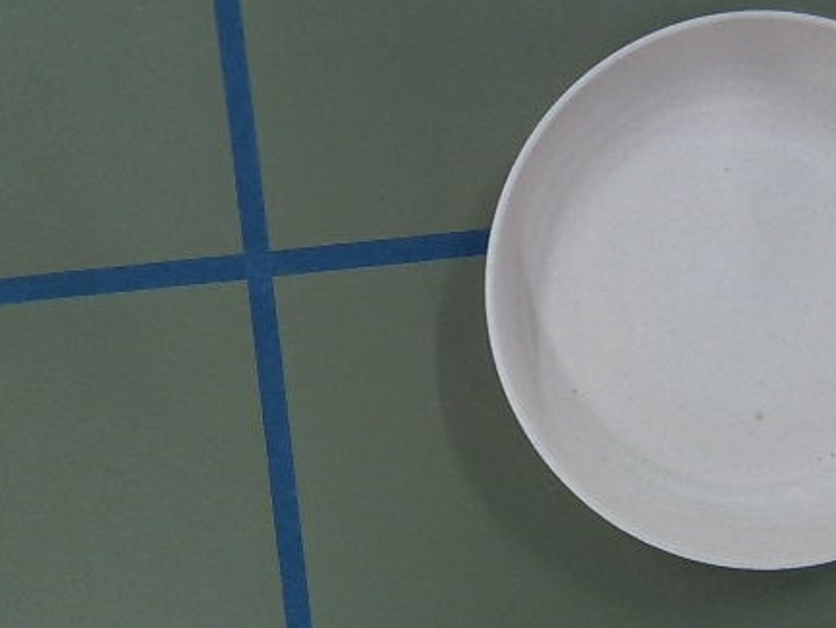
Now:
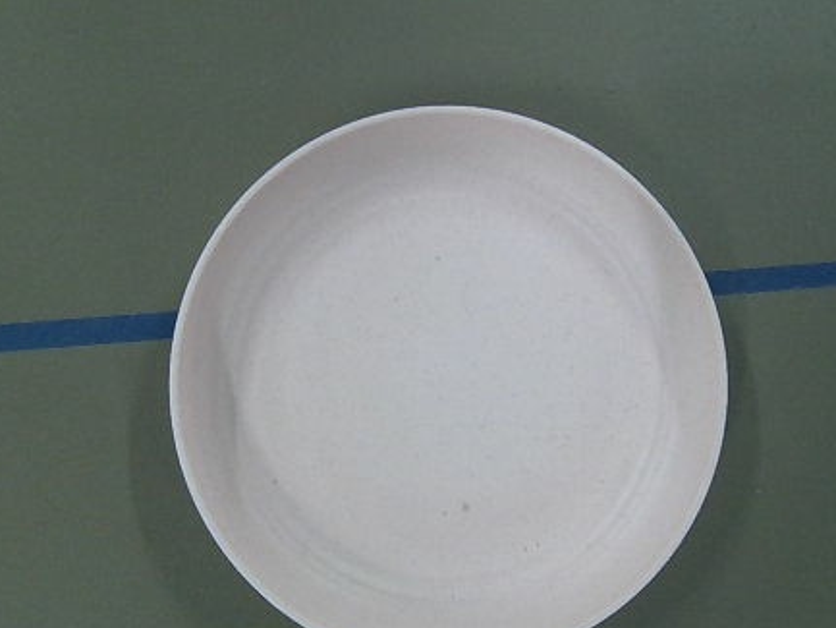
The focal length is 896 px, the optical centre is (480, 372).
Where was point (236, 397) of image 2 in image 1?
[537, 310]
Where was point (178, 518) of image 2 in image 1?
[483, 427]
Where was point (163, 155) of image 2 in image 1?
[460, 79]
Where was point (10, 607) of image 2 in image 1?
[336, 507]
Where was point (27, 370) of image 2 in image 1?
[344, 288]
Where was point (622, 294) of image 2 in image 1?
out of view
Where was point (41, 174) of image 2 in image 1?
[350, 103]
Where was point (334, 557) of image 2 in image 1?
[633, 464]
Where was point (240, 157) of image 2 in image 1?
[532, 77]
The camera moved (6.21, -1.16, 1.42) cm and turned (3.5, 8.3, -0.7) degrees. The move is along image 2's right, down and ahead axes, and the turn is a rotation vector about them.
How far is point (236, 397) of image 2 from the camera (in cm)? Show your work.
Match in image 1: (537, 310)
Lens distortion: small
Corrected for the turn = (537, 310) rotated by (-3.5, -8.3, 0.7) degrees = (407, 365)
Shift in x = 407 − 236 = 171 px
Pixels from centre = 407 − 480 = -73 px
Depth = (focal length × move right − pixels from centre × move ahead) ÷ shift = (896 × 6.21 − (-73) × 1.42) ÷ 171 = (5564.16 − (-103.66)) ÷ 171 = 5667.82 ÷ 171 = 33.1 cm
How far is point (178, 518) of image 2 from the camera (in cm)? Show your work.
Match in image 1: (483, 427)
Lens distortion: small
Corrected for the turn = (483, 427) rotated by (-3.5, -8.3, 0.7) degrees = (351, 482)
Shift in x = 351 − 178 = 173 px
Pixels from centre = 351 − 480 = -129 px
Depth = (focal length × move right − pixels from centre × move ahead) ÷ shift = (896 × 6.21 − (-129) × 1.42) ÷ 173 = (5564.16 − (-183.18)) ÷ 173 = 5747.34 ÷ 173 = 33.2 cm
